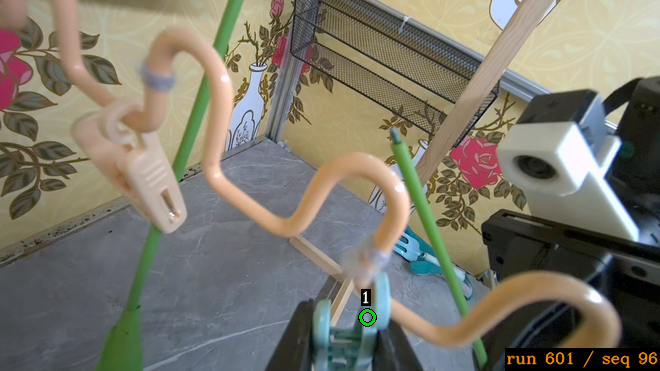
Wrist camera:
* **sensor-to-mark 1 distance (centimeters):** 7.8
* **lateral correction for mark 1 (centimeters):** 0.9 right
